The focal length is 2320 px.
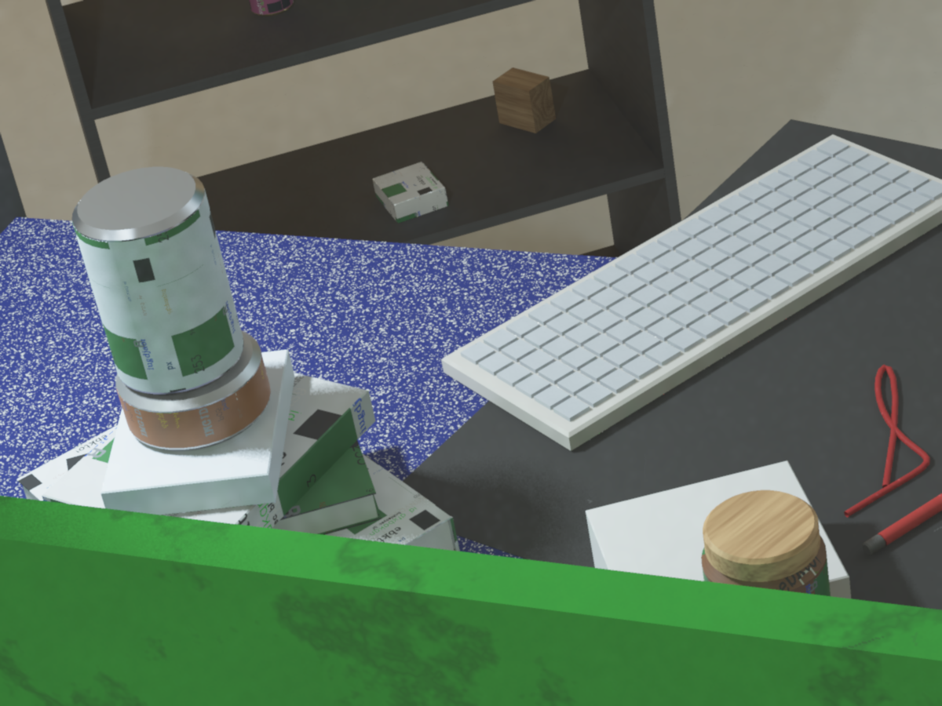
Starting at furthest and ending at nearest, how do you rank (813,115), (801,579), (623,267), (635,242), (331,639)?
(813,115)
(635,242)
(623,267)
(801,579)
(331,639)

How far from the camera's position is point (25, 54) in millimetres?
4226

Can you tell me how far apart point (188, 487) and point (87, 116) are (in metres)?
1.461

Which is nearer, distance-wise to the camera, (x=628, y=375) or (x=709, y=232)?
(x=628, y=375)

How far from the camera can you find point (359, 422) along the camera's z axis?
1.374m

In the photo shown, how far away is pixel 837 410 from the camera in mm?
1416

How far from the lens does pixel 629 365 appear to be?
1461 mm

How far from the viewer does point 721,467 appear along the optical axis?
1.389m

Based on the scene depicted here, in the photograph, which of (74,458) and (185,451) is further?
(74,458)

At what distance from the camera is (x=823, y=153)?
1641 mm

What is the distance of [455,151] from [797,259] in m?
1.553

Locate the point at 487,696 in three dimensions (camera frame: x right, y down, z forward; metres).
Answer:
(0.005, 0.102, 0.693)

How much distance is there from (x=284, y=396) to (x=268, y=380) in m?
0.014

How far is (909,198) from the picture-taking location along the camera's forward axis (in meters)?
1.570

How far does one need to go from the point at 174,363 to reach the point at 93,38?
5.342 feet

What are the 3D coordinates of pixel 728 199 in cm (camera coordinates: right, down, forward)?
(17.8, -10.6, 160.6)

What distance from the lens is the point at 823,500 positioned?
4.420 feet
